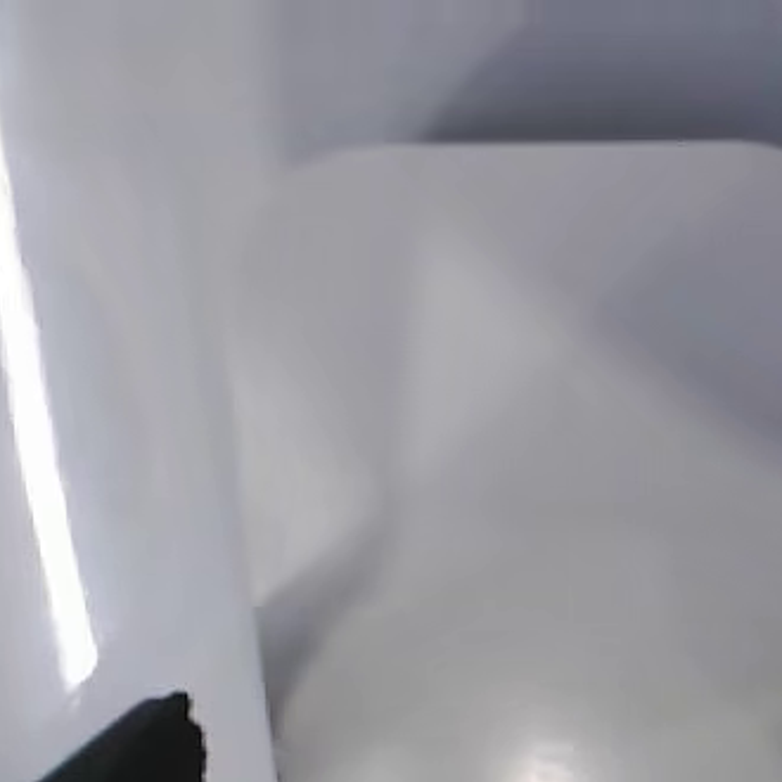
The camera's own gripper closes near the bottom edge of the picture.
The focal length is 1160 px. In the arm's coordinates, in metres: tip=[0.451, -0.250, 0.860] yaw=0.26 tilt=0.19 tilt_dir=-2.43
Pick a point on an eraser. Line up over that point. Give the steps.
Eraser: at (584, 548)
Spot straight below the gripper: (529, 769)
Gap right in the image ~ 0.005 m
Gap up in the image ~ 0.028 m
Image right, in the arm's axes = (cos(yaw), sin(yaw)) = (cos(0.26), sin(0.26)) = (0.966, 0.257)
Image up, in the arm's axes = (-sin(yaw), cos(yaw)) = (-0.257, 0.966)
Move = gap right * image right + gap up * image up = 0.005 * (0.966, 0.257) + 0.028 * (-0.257, 0.966) = (-0.002, 0.028) m
Target = tip + move = (0.451, -0.250) + (-0.002, 0.028) = (0.449, -0.222) m
Distance to move = sqrt((-0.002)**2 + 0.028**2) = 0.028 m
Lined up to begin with (within 0.02 m)? 0.028 >= 0.02, so no
